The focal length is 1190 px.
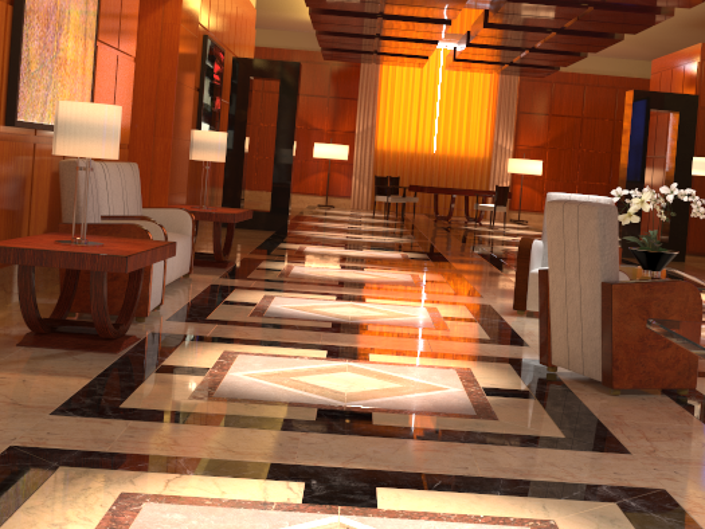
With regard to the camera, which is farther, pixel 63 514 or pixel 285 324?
pixel 285 324

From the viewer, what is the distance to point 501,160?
2875 cm

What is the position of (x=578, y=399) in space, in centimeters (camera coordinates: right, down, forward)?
(111, 66, 583)

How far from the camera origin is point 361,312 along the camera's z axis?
8.67 meters

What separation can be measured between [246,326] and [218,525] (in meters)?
4.05

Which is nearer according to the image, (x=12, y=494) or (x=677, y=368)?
(x=12, y=494)

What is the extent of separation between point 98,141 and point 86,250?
572mm

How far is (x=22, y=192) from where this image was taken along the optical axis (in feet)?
25.1

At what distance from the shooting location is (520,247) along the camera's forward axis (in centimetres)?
912

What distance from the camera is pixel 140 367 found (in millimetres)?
5870

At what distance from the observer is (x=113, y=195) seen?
880 cm

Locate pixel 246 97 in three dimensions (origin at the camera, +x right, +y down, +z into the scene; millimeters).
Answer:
(-1544, -2441, 17339)

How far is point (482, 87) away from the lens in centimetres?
2868

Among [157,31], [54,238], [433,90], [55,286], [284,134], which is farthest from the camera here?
[433,90]

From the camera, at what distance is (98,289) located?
19.7 feet

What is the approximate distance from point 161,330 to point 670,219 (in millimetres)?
11949

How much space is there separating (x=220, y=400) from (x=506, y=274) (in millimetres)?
8047

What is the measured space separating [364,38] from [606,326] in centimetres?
1538

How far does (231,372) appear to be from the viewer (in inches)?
232

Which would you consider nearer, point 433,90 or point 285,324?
point 285,324

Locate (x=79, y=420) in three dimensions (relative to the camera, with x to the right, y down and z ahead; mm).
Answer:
(-1041, 596, 4657)

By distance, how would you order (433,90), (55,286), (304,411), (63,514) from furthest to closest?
(433,90) → (55,286) → (304,411) → (63,514)

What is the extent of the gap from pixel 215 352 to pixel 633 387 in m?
2.20
